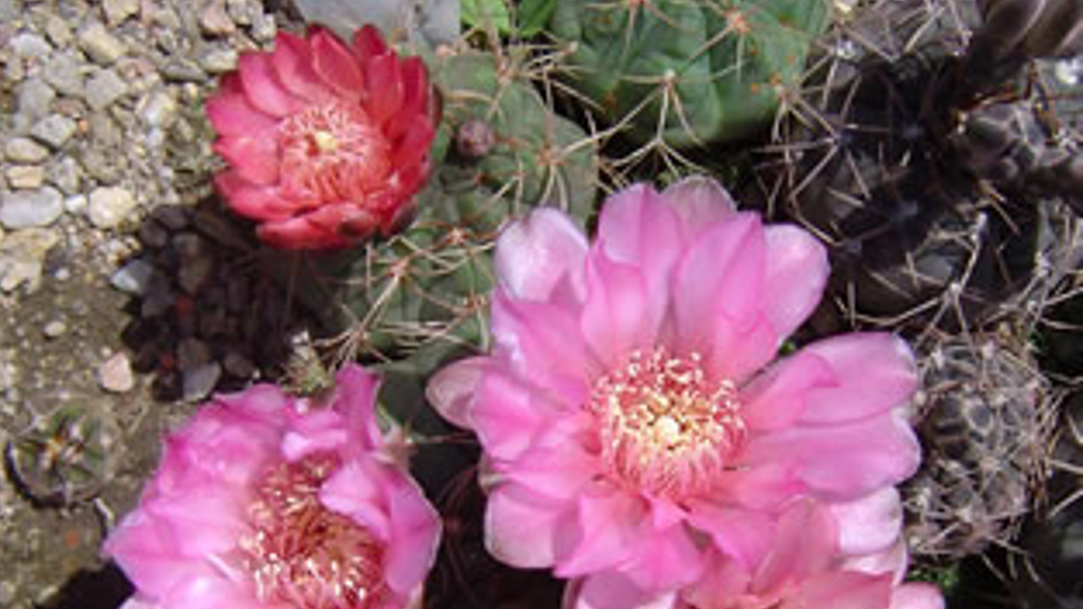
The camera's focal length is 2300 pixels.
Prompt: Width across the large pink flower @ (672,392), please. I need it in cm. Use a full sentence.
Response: The large pink flower @ (672,392) is approximately 6.4 centimetres in width.

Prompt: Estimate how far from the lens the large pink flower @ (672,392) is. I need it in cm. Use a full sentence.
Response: The depth of the large pink flower @ (672,392) is 32.3 centimetres.

